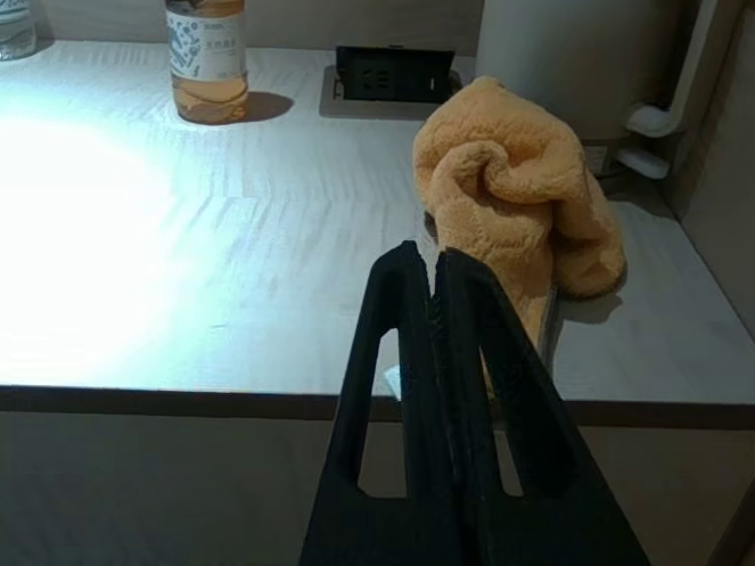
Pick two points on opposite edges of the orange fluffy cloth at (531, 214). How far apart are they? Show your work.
Actual size: about 15.8 cm
Endpoints: (434, 112), (606, 293)
Size in pixels = sqrt((606 - 434)^2 + (293 - 112)^2) = 250 px
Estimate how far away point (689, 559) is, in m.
0.486
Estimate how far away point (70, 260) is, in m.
0.466
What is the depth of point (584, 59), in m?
0.497
